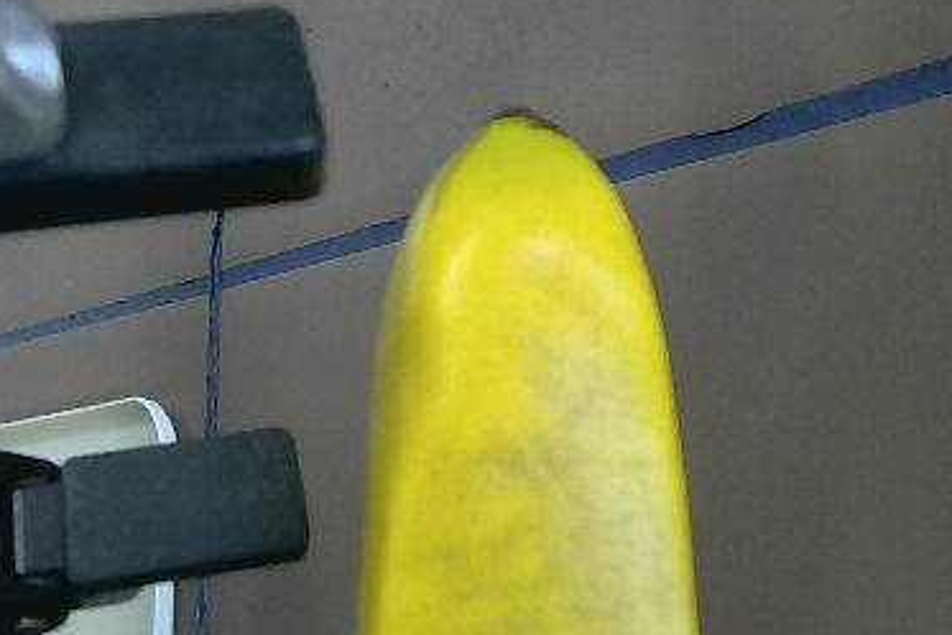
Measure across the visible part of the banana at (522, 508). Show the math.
Actual span ~ 3.3 cm
Endpoints: (368, 508), (687, 508)
Span in pixels = 687 - 368 = 319 px
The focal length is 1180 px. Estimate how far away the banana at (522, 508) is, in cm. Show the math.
Distance from the camera = focal length * actual span / span in pixels = 1180 * 3.3 / 319 = 12.2 cm
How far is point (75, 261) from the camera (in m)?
0.727
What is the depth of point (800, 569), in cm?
33.5
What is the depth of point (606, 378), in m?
0.123
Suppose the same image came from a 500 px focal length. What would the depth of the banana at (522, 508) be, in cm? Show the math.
Distance from the camera = focal length * actual span / span in pixels = 500 * 3.3 / 319 = 5.2 cm
